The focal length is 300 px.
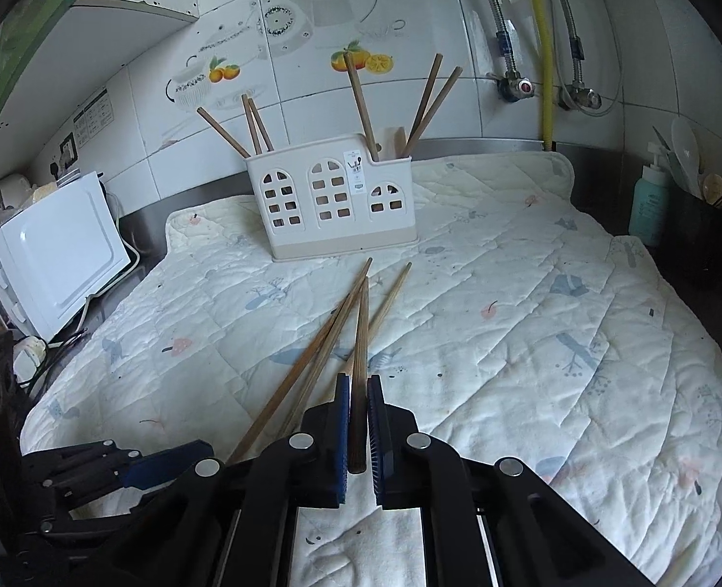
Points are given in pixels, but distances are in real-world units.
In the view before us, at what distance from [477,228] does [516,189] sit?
15.1cm

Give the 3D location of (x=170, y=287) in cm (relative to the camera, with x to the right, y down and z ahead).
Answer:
(-28.9, -1.2, 39.1)

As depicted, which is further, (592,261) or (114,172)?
(114,172)

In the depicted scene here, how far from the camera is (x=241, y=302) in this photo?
31.5cm

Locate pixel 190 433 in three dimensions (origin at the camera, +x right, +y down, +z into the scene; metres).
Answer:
(-0.123, 0.100, 0.175)

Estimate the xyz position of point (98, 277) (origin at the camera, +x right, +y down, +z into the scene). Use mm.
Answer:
(-553, -43, 455)

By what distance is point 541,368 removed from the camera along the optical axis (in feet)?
0.58

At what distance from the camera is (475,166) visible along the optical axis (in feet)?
1.43

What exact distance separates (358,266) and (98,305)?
54.3cm

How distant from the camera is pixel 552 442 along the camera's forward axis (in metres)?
0.13

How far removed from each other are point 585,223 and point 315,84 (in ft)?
1.59

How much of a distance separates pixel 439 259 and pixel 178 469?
0.31m

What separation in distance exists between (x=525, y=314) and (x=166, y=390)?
1.034 ft

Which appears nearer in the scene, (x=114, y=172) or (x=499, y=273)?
(x=499, y=273)

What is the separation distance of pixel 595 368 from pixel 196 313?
1.283ft

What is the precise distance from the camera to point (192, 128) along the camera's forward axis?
459mm

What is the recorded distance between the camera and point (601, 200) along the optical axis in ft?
1.40

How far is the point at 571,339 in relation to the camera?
189mm

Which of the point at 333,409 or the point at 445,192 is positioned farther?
the point at 445,192

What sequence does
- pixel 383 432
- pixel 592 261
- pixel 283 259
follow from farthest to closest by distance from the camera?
pixel 283 259 → pixel 592 261 → pixel 383 432

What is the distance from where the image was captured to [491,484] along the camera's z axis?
63 millimetres

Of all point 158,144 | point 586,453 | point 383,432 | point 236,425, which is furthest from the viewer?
point 158,144

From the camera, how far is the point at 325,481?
0.214 feet
